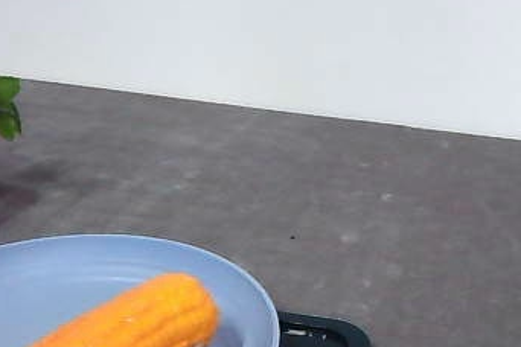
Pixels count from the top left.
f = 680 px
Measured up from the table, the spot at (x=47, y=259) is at 2.4 cm.
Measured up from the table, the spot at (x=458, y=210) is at 0.0 cm.
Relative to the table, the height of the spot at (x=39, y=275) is 1.9 cm.
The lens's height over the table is 22.8 cm.
